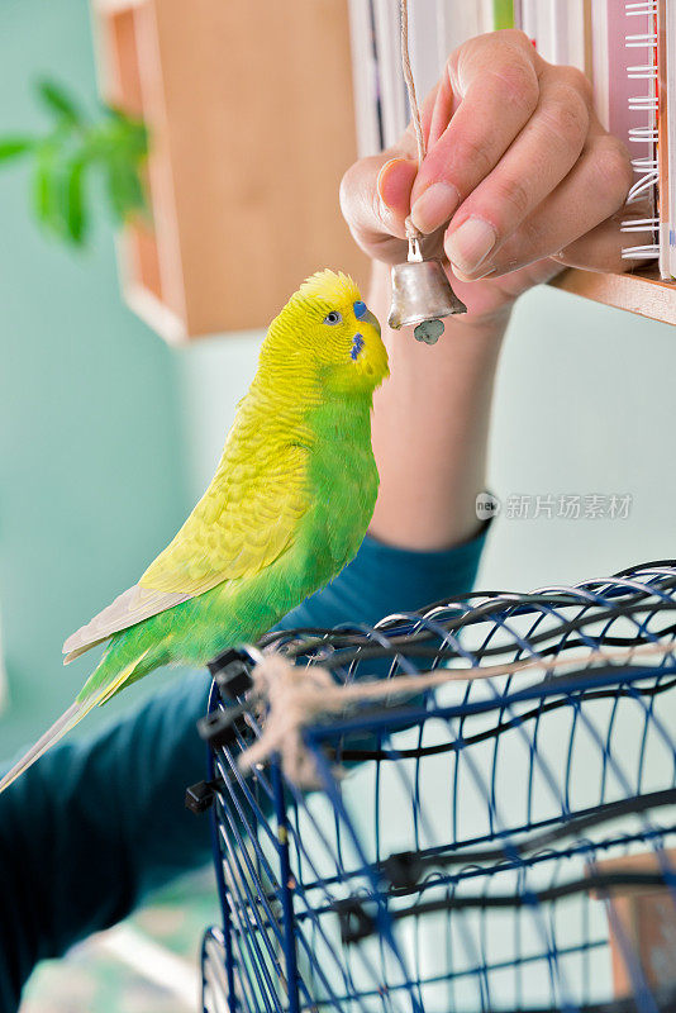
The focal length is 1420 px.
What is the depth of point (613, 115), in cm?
54.6
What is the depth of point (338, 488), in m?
0.475
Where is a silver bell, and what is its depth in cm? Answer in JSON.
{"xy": [420, 291], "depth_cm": 45.3}
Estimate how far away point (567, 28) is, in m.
0.574
